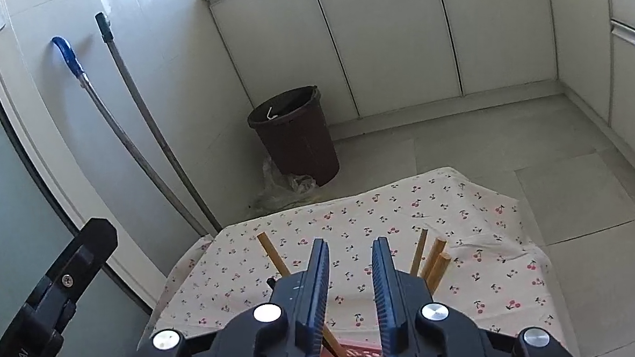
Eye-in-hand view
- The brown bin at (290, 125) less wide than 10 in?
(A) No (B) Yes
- B
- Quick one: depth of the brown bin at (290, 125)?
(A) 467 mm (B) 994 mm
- B
